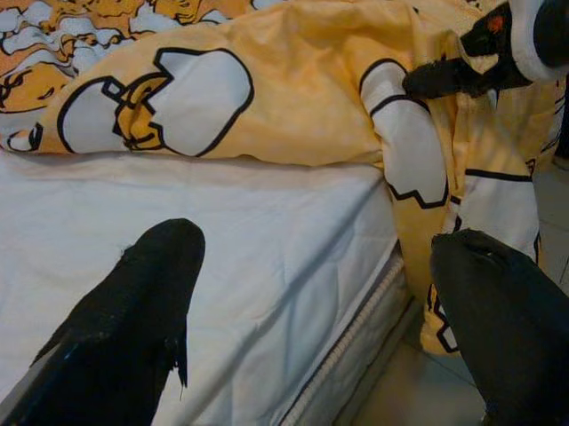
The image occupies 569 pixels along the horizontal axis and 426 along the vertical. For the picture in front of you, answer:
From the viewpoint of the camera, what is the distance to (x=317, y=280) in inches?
12.72

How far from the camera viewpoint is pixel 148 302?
67mm

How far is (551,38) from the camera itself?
216mm

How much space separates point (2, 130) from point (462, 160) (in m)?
0.511

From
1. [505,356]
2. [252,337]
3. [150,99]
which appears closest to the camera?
[505,356]

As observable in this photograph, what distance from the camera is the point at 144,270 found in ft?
0.232

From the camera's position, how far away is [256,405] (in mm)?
281

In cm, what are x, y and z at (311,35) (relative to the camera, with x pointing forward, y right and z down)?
(39.1, 2.5, -19.4)

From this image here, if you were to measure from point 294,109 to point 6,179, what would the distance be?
32.4 centimetres

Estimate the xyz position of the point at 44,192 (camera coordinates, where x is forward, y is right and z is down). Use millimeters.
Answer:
(379, -256, -25)

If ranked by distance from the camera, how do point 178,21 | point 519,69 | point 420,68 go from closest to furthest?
point 519,69 → point 420,68 → point 178,21

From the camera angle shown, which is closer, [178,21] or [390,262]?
[390,262]

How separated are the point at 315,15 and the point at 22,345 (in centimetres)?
40.3

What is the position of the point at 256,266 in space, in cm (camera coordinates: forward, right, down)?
(30.7, -2.7, 4.3)

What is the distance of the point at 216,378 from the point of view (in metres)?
0.261

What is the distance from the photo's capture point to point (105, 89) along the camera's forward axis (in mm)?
354

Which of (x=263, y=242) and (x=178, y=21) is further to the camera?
(x=178, y=21)

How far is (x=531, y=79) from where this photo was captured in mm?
237

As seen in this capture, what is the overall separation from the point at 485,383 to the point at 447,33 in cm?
34.1

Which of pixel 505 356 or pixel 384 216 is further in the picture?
pixel 384 216

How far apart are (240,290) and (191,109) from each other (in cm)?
18.2

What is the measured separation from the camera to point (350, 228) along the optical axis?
1.144 ft

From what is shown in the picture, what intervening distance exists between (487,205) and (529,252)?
0.246ft
